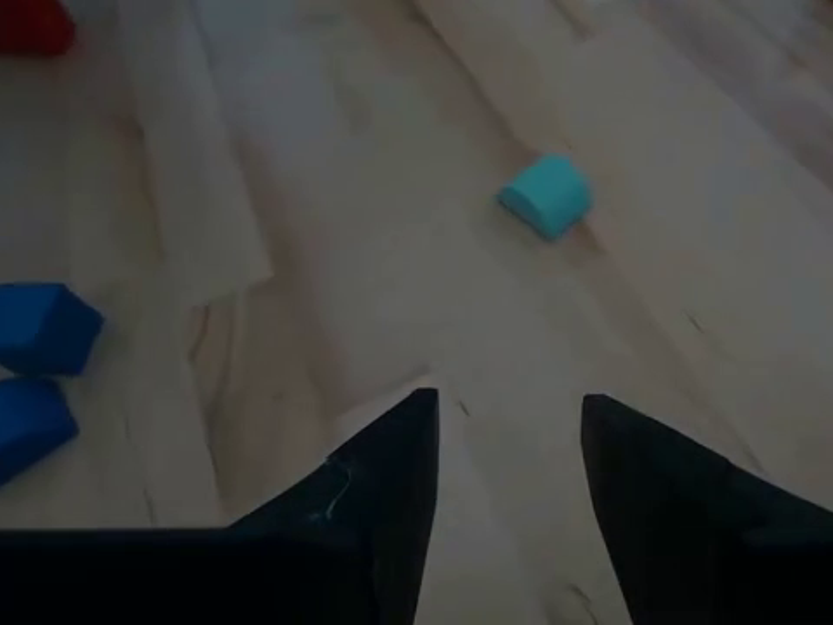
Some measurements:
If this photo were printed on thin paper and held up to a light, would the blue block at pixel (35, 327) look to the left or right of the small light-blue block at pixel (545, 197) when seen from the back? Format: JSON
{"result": "right"}

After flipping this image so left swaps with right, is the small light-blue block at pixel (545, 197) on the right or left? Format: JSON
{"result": "left"}

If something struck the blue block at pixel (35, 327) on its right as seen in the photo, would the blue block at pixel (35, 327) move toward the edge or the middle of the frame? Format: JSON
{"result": "the edge"}

